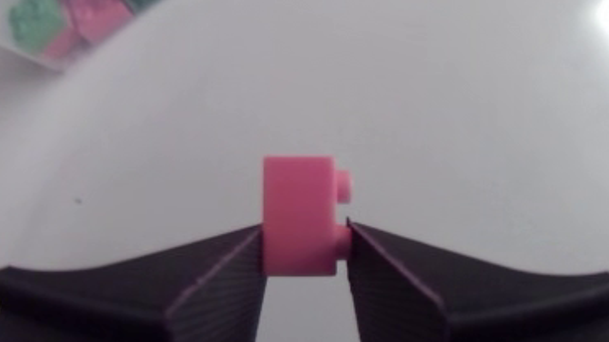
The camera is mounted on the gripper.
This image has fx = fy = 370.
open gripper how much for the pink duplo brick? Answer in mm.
~19 millimetres
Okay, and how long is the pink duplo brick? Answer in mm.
~32 millimetres
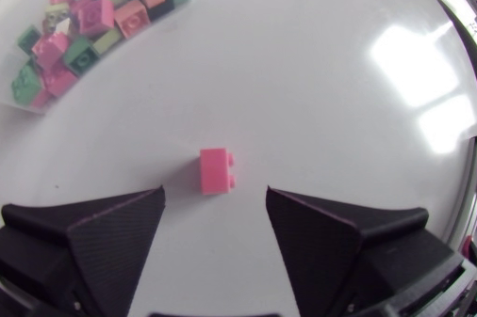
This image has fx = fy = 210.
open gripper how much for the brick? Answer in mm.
~21 millimetres
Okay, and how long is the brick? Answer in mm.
~32 millimetres
